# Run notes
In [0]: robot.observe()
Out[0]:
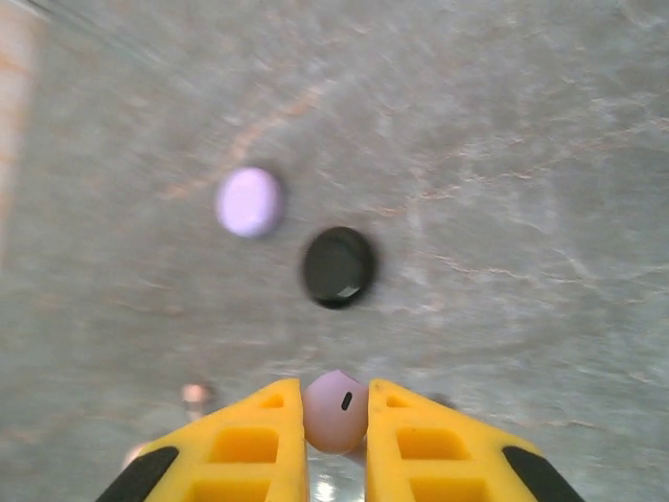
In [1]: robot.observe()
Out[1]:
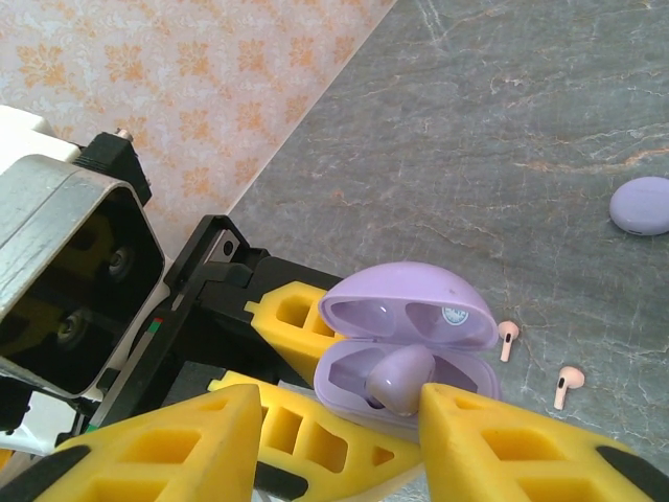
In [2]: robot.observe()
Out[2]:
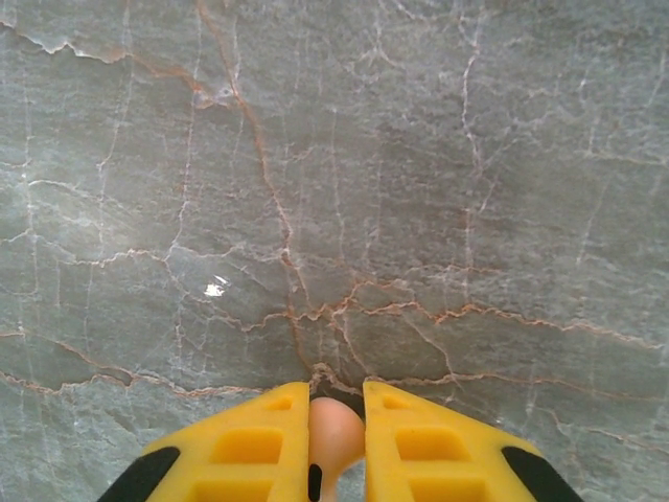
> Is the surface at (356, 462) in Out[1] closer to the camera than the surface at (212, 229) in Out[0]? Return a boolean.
True
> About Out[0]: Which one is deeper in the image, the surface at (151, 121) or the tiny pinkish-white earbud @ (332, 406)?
The surface at (151, 121)
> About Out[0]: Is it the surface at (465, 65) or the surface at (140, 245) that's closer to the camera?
The surface at (465, 65)
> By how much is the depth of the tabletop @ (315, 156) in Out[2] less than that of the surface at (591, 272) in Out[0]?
3.9 inches
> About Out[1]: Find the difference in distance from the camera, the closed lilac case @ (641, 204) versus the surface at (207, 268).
6.2 inches
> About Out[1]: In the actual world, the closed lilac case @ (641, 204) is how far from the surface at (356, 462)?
12.8 inches
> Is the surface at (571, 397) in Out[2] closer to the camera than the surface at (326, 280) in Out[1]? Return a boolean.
True
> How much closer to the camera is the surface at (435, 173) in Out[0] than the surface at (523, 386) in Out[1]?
3.5 inches
